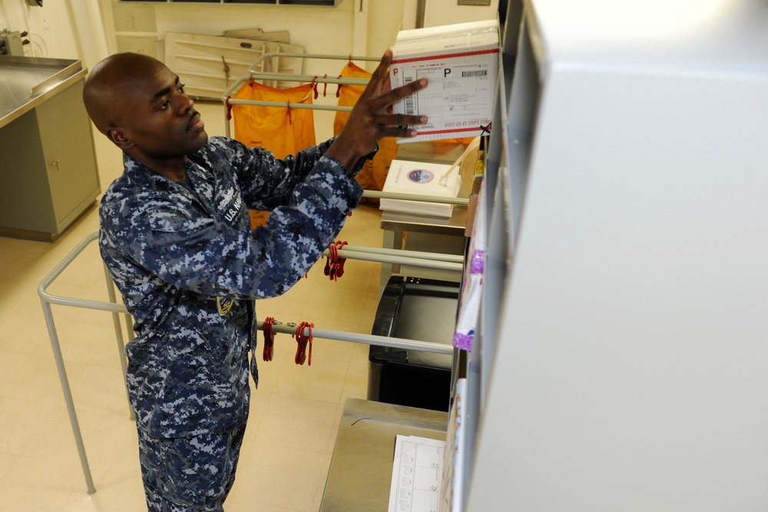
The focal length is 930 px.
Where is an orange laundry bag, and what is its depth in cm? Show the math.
Location: (273, 123)
Endpoints: (259, 225), (278, 90)
Apparent size = sqrt((278 - 259)^2 + (225 - 90)^2) = 136 px
Real size ≈ 67.1 cm
Distance from the camera = focal length * real size / apparent size = 930 * 67.1 / 136 = 458.8 cm
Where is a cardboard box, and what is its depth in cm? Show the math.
Location: (448, 77)
Endpoints: (445, 137), (452, 25)
Apparent size = sqrt((452 - 445)^2 + (137 - 25)^2) = 112 px
Real size ≈ 26.2 cm
Distance from the camera = focal length * real size / apparent size = 930 * 26.2 / 112 = 217.6 cm
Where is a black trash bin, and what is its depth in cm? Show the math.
Location: (414, 323)
Endpoints: (406, 404), (422, 279)
Apparent size = sqrt((422 - 406)^2 + (404 - 279)^2) = 126 px
Real size ≈ 44.8 cm
Distance from the camera = focal length * real size / apparent size = 930 * 44.8 / 126 = 330.7 cm
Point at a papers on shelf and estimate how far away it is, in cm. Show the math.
Location: (420, 187)
Endpoints: (383, 186), (459, 188)
Apparent size = sqrt((459 - 383)^2 + (188 - 186)^2) = 76 px
Real size ≈ 32.1 cm
Distance from the camera = focal length * real size / apparent size = 930 * 32.1 / 76 = 392.8 cm
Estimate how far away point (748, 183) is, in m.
1.585
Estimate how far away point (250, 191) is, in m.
2.742
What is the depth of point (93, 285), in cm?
451.3
